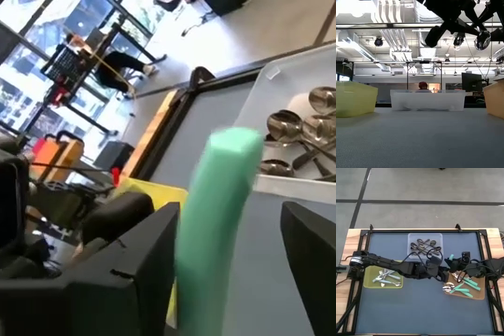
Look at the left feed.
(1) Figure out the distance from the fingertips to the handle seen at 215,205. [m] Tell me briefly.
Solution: Something like 0.025 m.
